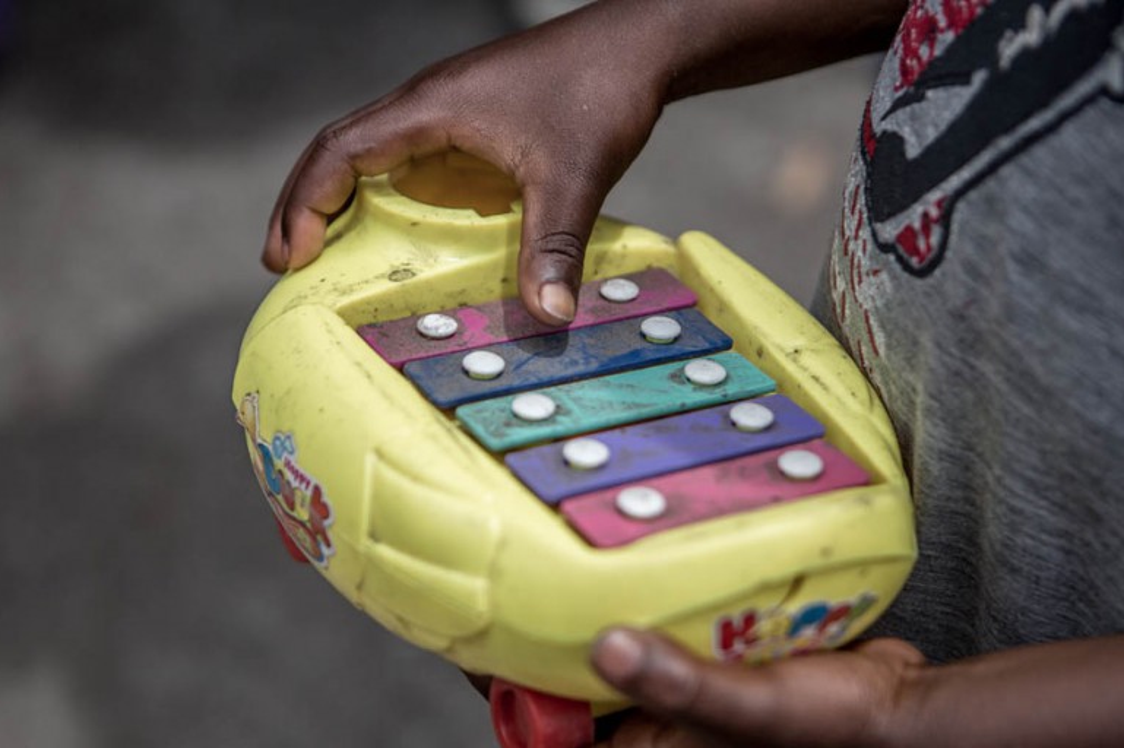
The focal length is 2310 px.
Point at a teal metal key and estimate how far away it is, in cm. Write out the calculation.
Position in the image: (611, 401)
Endpoints: (465, 428), (765, 374)
Size in pixels = √((765 − 465)² + (428 − 374)²) = 305 px
True size ≈ 7.8 cm
Depth = focal length × true size ÷ size in pixels = 2310 × 7.8 ÷ 305 = 59.1 cm
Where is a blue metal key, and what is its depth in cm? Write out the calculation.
Position in the image: (560, 357)
Endpoints: (411, 380), (719, 329)
Size in pixels = √((719 − 411)² + (380 − 329)²) = 312 px
True size ≈ 8.3 cm
Depth = focal length × true size ÷ size in pixels = 2310 × 8.3 ÷ 312 = 61.5 cm
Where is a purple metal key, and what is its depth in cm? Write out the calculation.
Position in the image: (518, 319)
Endpoints: (367, 344), (687, 289)
Size in pixels = √((687 − 367)² + (344 − 289)²) = 325 px
True size ≈ 8.8 cm
Depth = focal length × true size ÷ size in pixels = 2310 × 8.8 ÷ 325 = 62.5 cm
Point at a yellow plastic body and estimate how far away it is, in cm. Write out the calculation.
Position in the image: (485, 523)
Endpoints: (240, 363), (899, 577)
Size in pixels = √((899 − 240)² + (577 − 363)²) = 693 px
True size ≈ 17.0 cm
Depth = focal length × true size ÷ size in pixels = 2310 × 17.0 ÷ 693 = 56.7 cm
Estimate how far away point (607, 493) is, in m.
0.555
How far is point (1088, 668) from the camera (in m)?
0.523
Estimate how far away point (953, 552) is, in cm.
60.9
